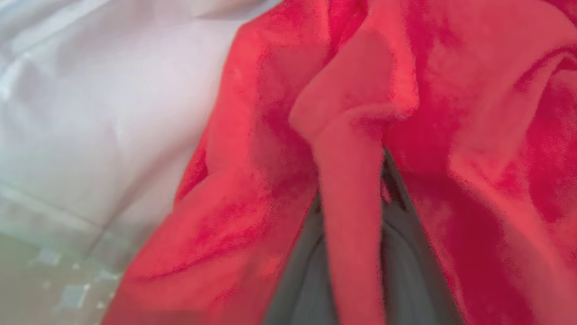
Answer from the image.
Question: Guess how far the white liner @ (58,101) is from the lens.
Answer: About 0.091 m.

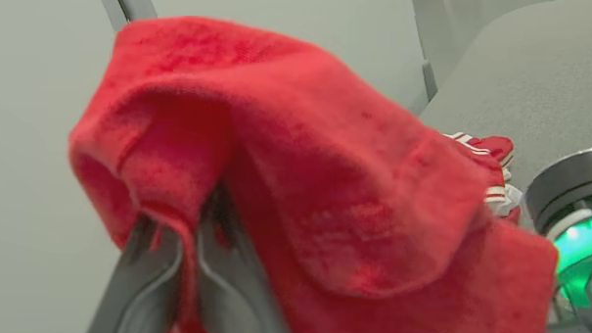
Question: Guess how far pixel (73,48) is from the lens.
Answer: About 0.577 m.

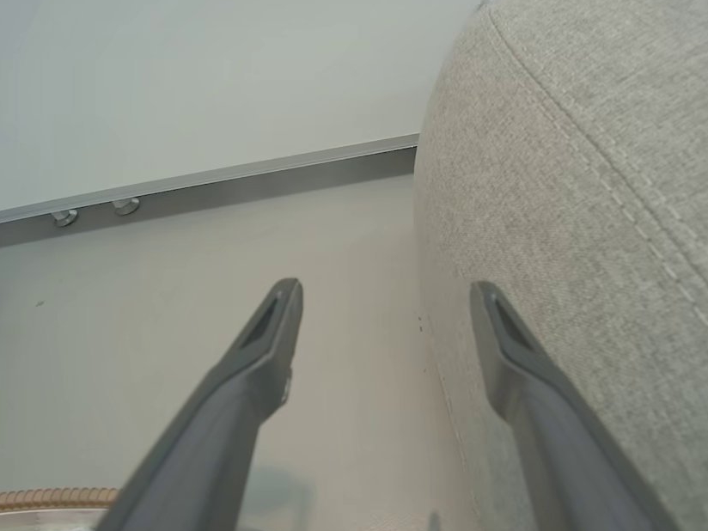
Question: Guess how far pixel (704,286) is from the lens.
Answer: About 0.091 m.

